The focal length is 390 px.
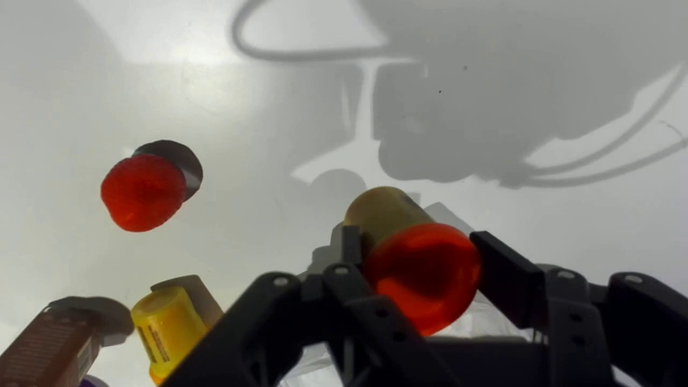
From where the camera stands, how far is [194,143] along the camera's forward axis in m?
0.25

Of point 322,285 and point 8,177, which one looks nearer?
point 322,285

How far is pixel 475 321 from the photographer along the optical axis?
1.051 ft

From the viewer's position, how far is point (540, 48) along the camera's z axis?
0.23 meters

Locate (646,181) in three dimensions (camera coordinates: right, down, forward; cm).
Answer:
(20.7, -1.0, 27.3)

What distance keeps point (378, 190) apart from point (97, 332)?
0.26 m

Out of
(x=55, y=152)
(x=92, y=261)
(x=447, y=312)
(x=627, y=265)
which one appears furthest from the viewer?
(x=627, y=265)

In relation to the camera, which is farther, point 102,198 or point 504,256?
point 102,198

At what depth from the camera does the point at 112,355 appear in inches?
12.94

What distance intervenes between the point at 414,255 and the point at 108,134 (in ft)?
0.68

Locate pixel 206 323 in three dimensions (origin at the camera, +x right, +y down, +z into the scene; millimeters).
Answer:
(-113, 103, 318)

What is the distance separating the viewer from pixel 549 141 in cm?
25.5

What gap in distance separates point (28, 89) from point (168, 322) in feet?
0.55

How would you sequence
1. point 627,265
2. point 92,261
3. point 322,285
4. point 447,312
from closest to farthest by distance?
point 322,285 < point 447,312 < point 92,261 < point 627,265

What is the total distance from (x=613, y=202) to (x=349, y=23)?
221 mm

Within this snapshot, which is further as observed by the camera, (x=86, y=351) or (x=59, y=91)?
(x=86, y=351)

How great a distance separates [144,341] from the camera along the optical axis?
0.891 ft

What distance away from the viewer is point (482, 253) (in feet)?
0.51

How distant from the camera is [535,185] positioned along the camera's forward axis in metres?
0.27

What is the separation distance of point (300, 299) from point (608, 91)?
23.2 cm

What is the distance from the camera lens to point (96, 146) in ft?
0.81

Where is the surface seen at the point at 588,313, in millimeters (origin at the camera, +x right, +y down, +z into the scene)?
(59, 29, 96)

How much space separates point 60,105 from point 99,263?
11.6cm
